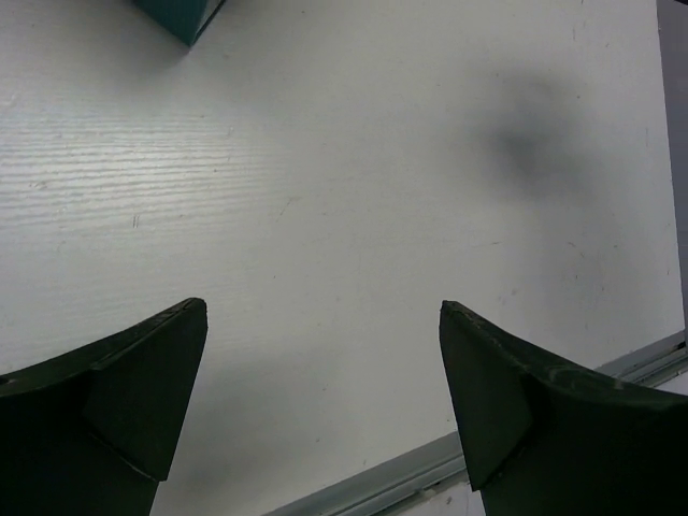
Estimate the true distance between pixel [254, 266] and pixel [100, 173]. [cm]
about 10.5 centimetres
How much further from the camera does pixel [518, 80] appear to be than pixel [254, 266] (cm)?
about 13.0 centimetres
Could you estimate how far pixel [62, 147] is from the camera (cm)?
about 22.9 centimetres
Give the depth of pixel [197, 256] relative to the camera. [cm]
about 26.3 centimetres
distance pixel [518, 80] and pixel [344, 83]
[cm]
about 20.2 centimetres
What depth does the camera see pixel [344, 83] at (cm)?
about 31.5 centimetres
